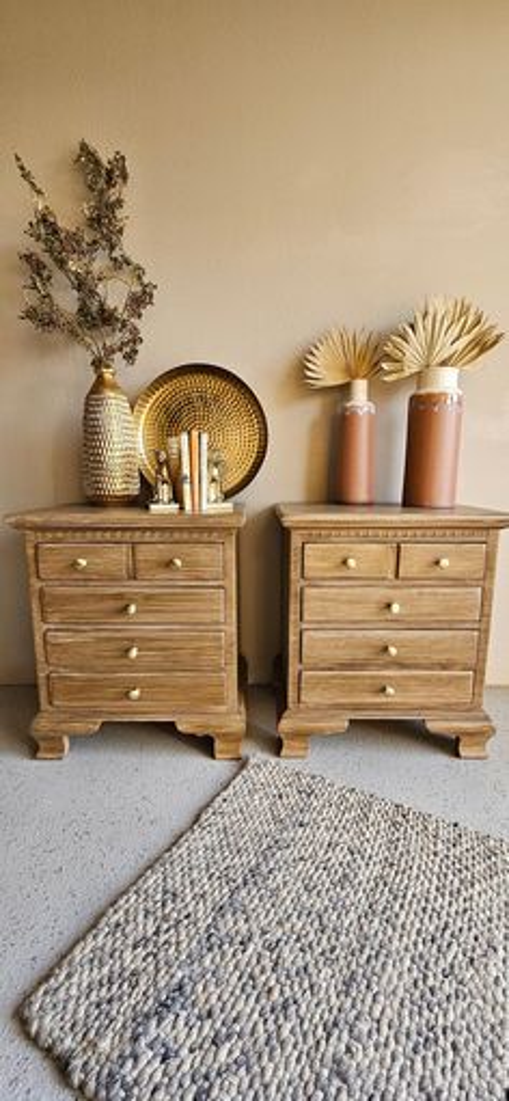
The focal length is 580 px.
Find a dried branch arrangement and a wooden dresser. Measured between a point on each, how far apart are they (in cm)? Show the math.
Dried branch arrangement: pixel (87, 266), depth ≈ 154.3 cm
Wooden dresser: pixel (134, 622), depth ≈ 142.2 cm
Gap across the image ≈ 93.8 cm
Depth gap = 154.3 - 142.2 = 12.1 cm
Distance = sqrt(gap across the image^2 + depth gap^2) = sqrt(93.8^2 + 12.1^2) = 94.6 cm
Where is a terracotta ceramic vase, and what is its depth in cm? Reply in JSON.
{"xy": [434, 439], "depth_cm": 149.0}
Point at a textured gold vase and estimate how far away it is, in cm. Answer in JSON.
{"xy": [108, 443], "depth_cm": 152.7}
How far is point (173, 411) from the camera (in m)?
1.683
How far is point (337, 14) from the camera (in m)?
1.535
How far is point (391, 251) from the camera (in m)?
1.641
